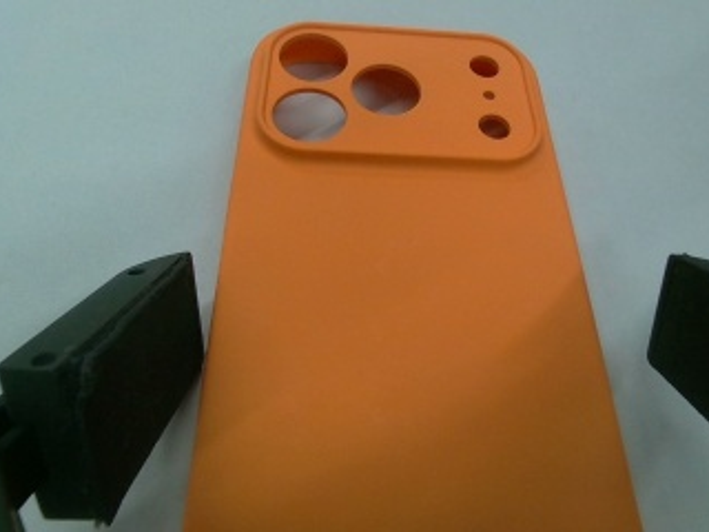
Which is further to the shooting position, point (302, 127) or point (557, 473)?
point (302, 127)

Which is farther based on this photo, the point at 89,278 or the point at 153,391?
the point at 89,278

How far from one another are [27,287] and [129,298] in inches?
1.92

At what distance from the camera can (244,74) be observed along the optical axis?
0.443 ft

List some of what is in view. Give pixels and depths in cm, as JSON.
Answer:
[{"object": "case", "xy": [404, 333], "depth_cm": 9.1}]

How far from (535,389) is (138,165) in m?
0.103

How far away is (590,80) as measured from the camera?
14.1 cm

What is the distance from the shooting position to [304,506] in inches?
3.03

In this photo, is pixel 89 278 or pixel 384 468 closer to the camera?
pixel 384 468

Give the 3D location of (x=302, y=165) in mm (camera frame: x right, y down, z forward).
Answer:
(-11, -22, 107)

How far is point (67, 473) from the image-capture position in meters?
0.059

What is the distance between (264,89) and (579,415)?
0.317 feet

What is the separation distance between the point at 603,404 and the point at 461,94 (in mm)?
77

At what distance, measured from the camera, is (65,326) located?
0.211 feet

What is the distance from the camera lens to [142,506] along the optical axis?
0.283ft

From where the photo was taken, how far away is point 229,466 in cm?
7.9

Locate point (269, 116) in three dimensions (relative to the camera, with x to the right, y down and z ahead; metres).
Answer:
(-0.019, -0.034, 0.112)

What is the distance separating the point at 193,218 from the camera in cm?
11.3
